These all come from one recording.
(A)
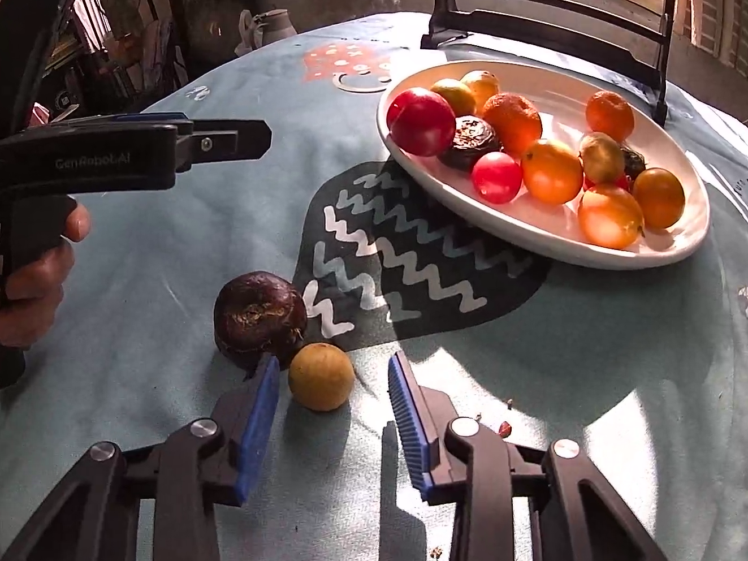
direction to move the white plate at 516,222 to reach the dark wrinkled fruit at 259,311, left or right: left
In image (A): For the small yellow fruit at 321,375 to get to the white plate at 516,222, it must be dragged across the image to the right.
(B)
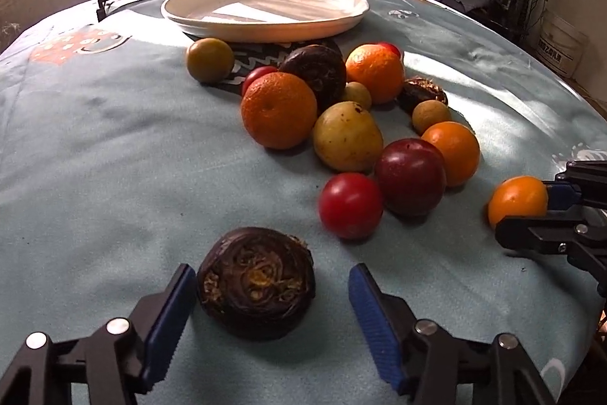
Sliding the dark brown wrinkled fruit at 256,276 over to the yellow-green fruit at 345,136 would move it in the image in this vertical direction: up.
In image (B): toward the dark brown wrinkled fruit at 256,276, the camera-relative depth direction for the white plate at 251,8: closer
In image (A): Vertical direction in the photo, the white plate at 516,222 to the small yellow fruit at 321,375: down.
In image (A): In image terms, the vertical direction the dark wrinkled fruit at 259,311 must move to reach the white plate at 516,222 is up.
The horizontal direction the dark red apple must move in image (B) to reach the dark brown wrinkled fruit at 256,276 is left.
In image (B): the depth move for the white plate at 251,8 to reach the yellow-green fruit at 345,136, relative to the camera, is closer
